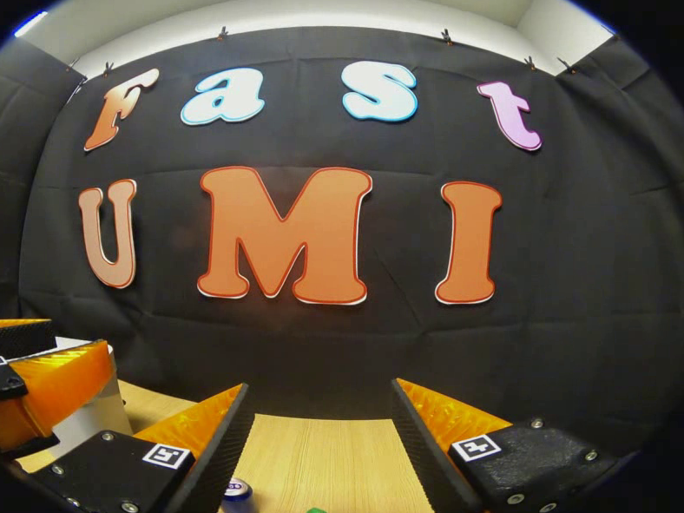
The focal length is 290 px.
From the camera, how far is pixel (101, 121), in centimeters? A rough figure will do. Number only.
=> 57
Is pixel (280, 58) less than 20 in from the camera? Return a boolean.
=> false
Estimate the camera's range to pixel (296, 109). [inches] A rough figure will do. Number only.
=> 23
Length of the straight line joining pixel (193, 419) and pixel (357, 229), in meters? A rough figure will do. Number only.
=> 0.52
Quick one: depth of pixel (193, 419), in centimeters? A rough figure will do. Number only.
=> 9
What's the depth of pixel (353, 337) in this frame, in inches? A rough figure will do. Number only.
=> 24
